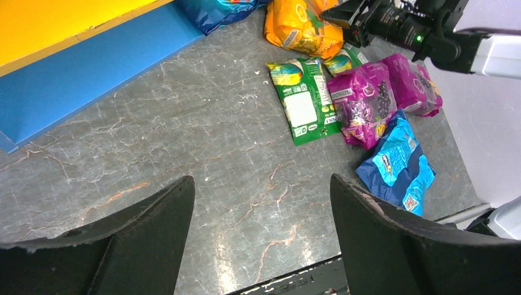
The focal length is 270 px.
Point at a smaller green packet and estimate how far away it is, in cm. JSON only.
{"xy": [297, 74], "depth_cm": 49.7}
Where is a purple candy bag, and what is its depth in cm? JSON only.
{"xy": [360, 90], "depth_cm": 49.8}
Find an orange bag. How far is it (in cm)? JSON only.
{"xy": [297, 31], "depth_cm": 50.3}
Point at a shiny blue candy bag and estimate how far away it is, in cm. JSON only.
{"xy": [397, 173], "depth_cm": 52.6}
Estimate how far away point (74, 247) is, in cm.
5.5
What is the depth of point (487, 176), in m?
0.717
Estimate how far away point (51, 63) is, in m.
0.338
